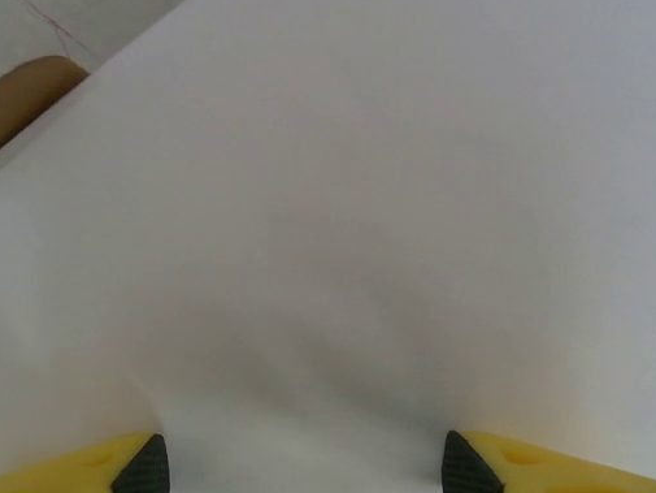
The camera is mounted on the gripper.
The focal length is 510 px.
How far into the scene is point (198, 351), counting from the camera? approximately 82 mm
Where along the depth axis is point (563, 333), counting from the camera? approximately 89 mm
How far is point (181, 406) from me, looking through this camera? approximately 81 mm
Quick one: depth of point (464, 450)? approximately 82 mm
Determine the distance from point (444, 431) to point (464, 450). approximately 6 mm
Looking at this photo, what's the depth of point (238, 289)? approximately 82 mm
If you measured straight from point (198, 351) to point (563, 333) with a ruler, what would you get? approximately 62 mm
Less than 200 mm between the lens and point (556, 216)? yes
